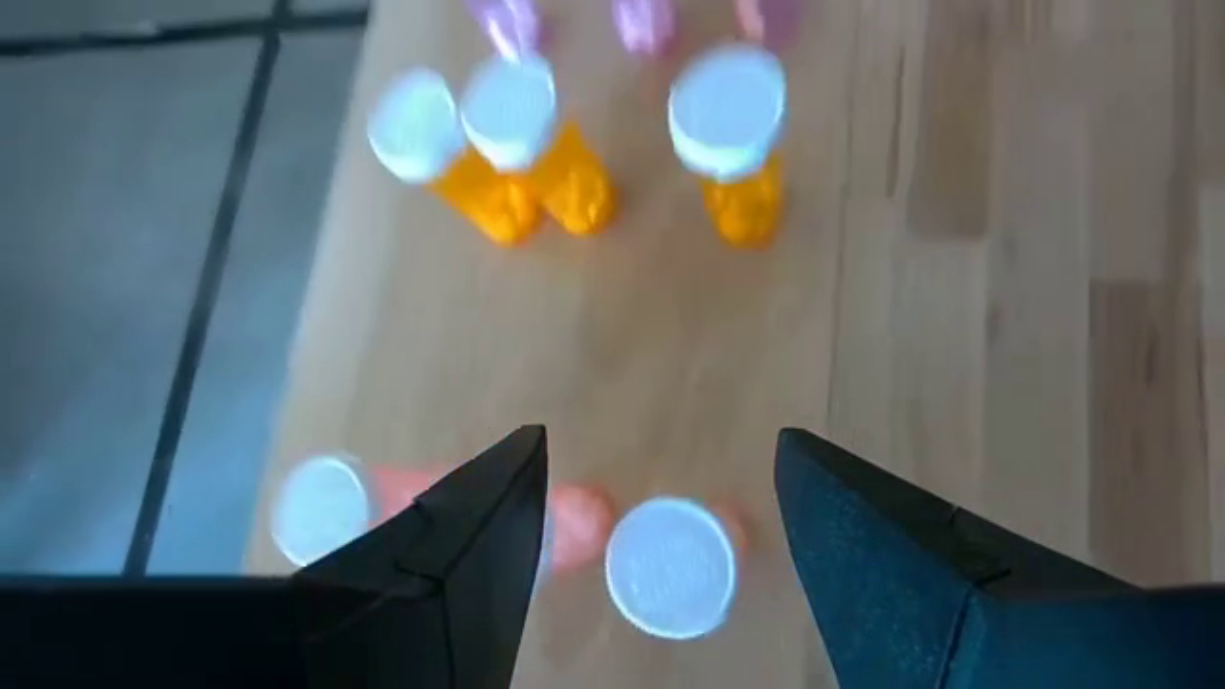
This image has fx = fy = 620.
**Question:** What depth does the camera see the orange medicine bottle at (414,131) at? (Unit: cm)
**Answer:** 16.4 centimetres.

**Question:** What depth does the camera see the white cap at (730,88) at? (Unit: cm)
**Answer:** 13.8 centimetres.

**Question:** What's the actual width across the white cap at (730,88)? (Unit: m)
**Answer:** 0.026 metres.

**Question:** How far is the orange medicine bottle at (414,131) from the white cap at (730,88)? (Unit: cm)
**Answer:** 8.3 centimetres.

